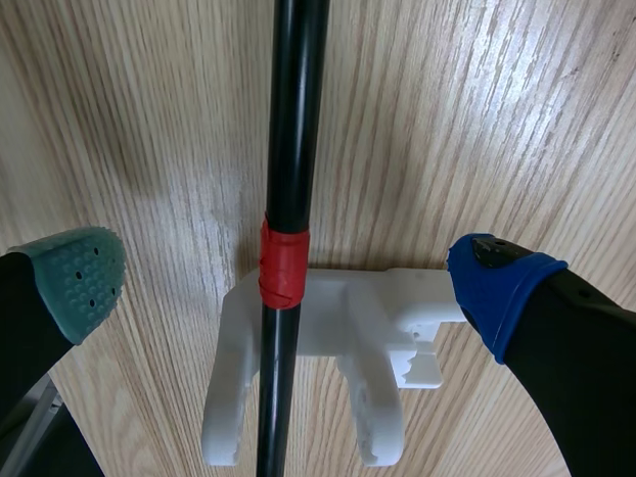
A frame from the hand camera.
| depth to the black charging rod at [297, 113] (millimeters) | 86 |
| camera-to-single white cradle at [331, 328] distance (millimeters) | 142 |
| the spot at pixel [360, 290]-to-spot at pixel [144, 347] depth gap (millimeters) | 35 |
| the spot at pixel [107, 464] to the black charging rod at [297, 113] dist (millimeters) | 257 |
